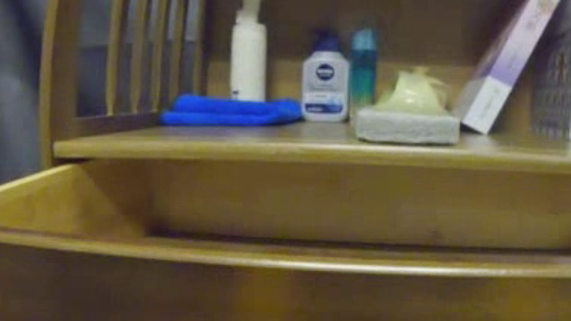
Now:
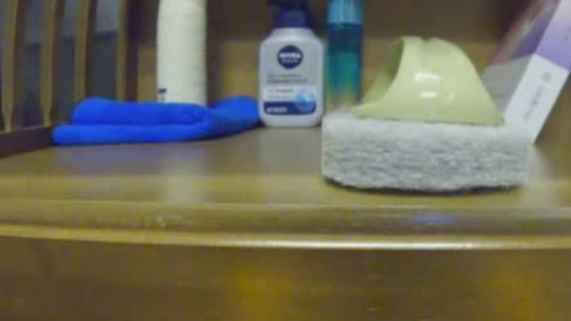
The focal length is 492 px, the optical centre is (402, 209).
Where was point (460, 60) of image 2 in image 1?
[430, 87]
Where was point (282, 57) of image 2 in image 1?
[319, 72]
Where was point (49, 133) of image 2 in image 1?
[159, 116]
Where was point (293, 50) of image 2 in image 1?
[327, 68]
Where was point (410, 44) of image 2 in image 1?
[401, 74]
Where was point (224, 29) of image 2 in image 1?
[278, 50]
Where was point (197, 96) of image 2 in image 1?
[259, 97]
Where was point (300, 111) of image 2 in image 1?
[331, 111]
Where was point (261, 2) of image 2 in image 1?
[305, 31]
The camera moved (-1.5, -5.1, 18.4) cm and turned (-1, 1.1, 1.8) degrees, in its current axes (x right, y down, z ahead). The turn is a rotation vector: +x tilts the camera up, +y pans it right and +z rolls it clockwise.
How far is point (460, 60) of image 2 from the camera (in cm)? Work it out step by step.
Match in image 1: (430, 87)
Lens distortion: too large to triangulate
Estimated depth ≈ 16.4 cm
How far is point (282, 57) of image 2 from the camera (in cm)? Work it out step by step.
Match in image 1: (319, 72)
Lens distortion: too large to triangulate
Estimated depth ≈ 41.2 cm
